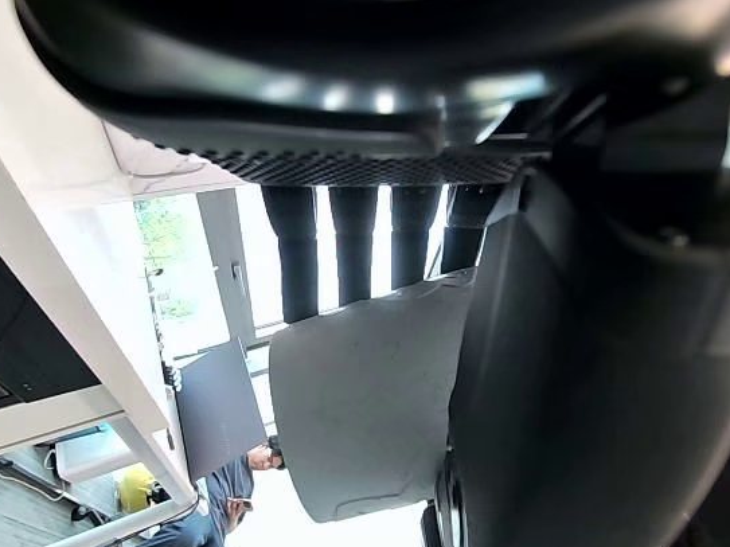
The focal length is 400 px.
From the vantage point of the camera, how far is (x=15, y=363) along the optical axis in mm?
474

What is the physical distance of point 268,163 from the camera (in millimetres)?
67

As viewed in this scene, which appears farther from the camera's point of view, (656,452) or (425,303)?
(425,303)

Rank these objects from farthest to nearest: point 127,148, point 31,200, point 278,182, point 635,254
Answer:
point 127,148 > point 31,200 > point 278,182 > point 635,254

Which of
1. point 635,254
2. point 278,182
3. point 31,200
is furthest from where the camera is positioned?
point 31,200

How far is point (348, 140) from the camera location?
5.5 cm

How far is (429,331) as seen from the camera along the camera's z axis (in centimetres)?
9.2

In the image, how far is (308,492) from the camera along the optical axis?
95mm

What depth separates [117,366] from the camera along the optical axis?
0.489 meters

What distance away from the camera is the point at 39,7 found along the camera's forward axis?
4.3cm

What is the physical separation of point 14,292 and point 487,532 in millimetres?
500

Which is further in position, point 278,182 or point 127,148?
point 127,148

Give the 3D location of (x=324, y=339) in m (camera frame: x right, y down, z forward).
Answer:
(-0.010, 0.016, 0.099)

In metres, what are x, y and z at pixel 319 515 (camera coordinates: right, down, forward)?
(-0.011, 0.060, 0.097)

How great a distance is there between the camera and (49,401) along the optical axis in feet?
1.811

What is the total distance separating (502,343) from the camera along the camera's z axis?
0.179 ft

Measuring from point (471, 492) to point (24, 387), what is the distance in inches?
25.67

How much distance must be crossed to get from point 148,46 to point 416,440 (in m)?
0.084

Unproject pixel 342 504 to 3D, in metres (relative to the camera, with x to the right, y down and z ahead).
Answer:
(-0.006, 0.057, 0.095)

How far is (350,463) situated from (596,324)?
0.069 m

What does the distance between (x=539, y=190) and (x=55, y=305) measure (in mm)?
463

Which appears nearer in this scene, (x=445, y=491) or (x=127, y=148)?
(x=445, y=491)
